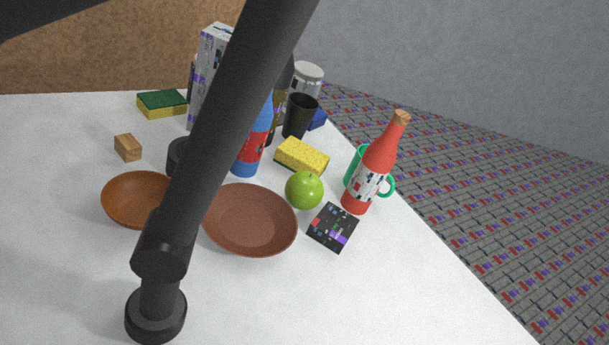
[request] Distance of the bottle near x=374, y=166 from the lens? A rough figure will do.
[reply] About 740 mm.
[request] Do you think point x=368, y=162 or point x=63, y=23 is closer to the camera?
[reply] Point x=368, y=162.
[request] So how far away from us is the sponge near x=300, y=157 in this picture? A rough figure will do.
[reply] About 846 mm.
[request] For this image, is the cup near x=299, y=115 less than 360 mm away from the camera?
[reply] Nope.
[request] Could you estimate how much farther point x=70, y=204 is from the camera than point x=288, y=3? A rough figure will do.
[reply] About 372 mm.
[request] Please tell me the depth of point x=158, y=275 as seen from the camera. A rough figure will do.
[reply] About 422 mm.
